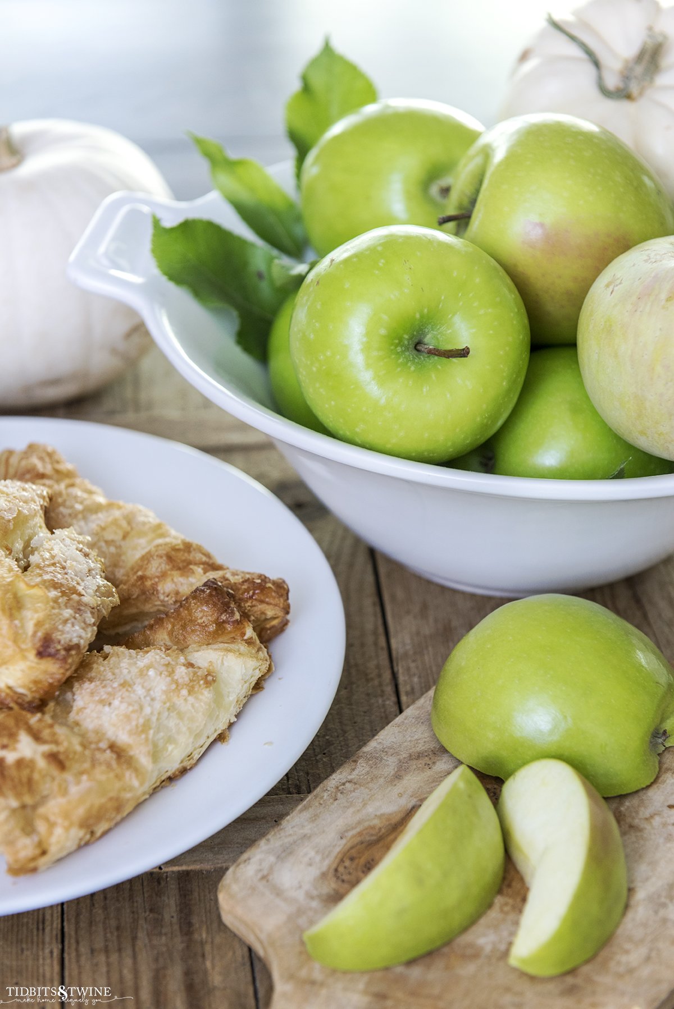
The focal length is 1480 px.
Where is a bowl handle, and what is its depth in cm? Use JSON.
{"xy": [119, 246], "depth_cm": 53.0}
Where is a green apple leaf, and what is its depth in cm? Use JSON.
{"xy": [222, 274], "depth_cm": 53.3}
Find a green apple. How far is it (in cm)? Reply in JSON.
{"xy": [409, 342], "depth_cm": 45.7}
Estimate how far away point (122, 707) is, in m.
0.41
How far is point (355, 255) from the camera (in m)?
0.46
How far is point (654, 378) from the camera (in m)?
0.44
